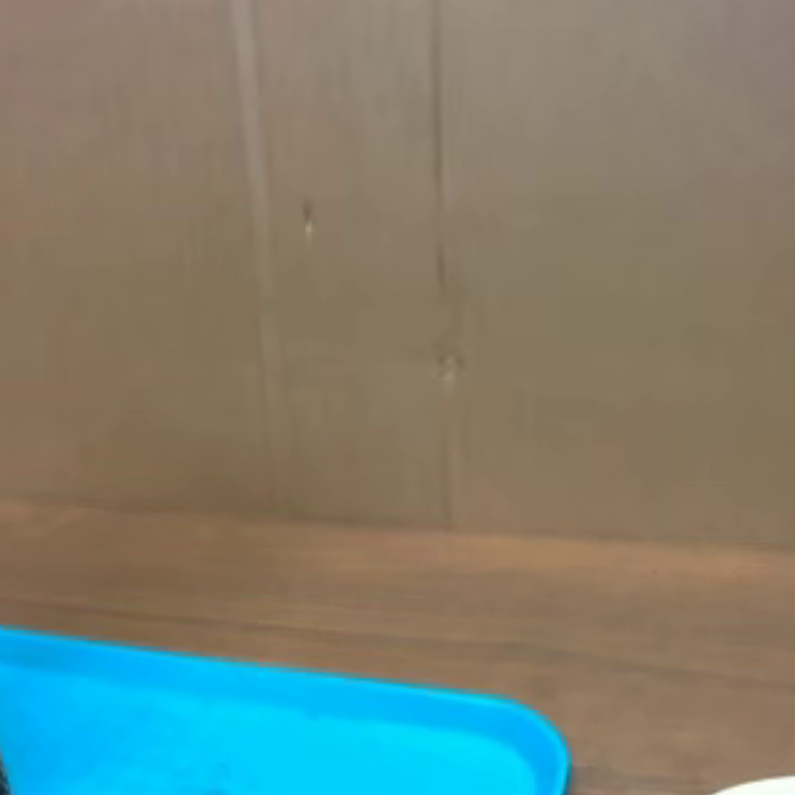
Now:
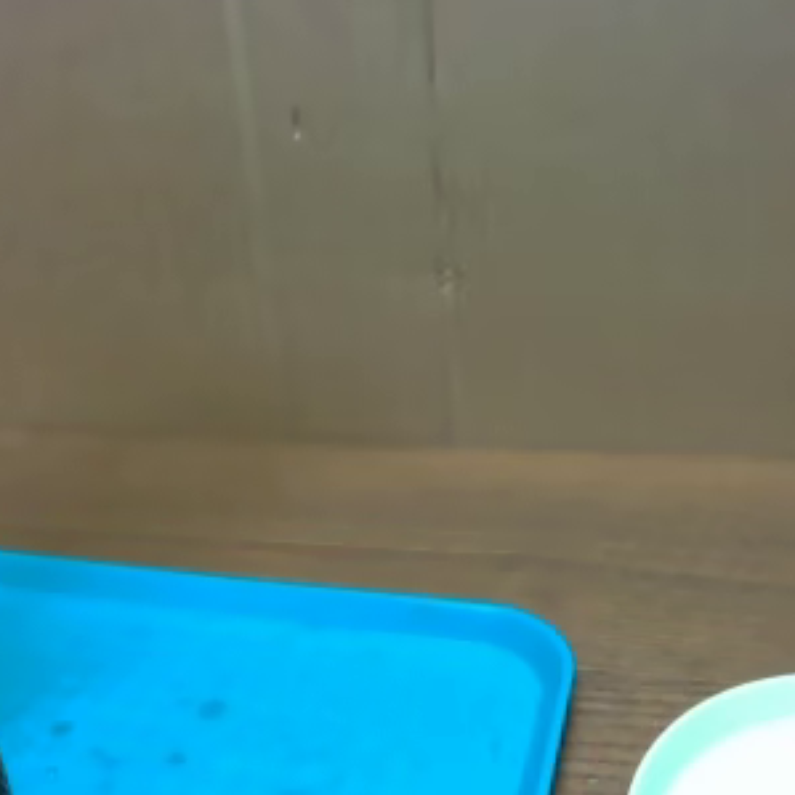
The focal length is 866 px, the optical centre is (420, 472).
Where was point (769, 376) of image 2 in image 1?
[760, 469]
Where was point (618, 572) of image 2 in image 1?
[612, 664]
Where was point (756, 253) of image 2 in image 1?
[746, 353]
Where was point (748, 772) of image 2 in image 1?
out of view
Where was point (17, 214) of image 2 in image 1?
[34, 295]
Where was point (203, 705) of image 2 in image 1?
[202, 794]
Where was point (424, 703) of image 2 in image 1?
out of view
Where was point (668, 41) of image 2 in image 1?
[662, 154]
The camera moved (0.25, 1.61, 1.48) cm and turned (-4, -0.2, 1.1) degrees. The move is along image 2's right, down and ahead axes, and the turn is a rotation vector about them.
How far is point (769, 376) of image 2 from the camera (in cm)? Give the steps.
Same point in image 1: (760, 469)
Lens distortion: small
Without the rotation = (760, 469) rotated by (4, 0.2, -1.1) degrees = (764, 402)
Disparity in y = 402 - 376 = 26 px
Pixels from centre = 402 - 472 = -70 px
Depth = (focal length * move down - pixels from centre * move ahead) / disparity = (866 * 1.61 - (-70) * 1.48) / 26 = (1394.26 - (-103.6)) / 26 = 1497.86 / 26 = 57.6 cm
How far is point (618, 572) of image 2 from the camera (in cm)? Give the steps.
Same point in image 1: (612, 664)
Lens distortion: small
Without the rotation = (612, 664) rotated by (4, 0.2, -1.1) degrees = (616, 598)
Disparity in y = 598 - 572 = 26 px
Pixels from centre = 598 - 472 = 126 px
Depth = (focal length * move down - pixels from centre * move ahead) / disparity = (866 * 1.61 - 126 * 1.48) / 26 = (1394.26 - 186.48) / 26 = 1207.78 / 26 = 46.5 cm
